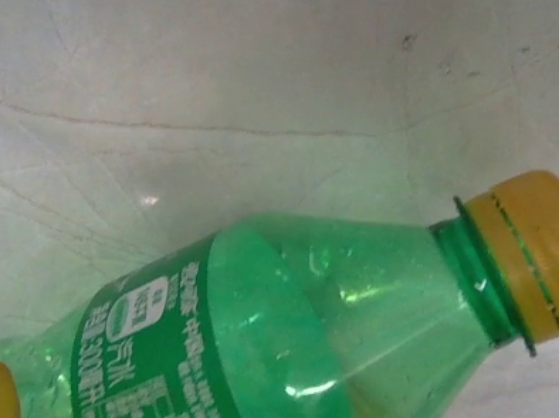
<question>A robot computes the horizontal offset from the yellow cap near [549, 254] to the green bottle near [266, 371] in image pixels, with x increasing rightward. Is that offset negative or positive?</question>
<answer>negative</answer>
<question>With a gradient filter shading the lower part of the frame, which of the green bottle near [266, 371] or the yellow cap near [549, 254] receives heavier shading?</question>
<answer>the green bottle</answer>
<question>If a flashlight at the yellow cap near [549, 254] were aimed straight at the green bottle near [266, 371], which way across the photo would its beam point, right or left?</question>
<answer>left</answer>
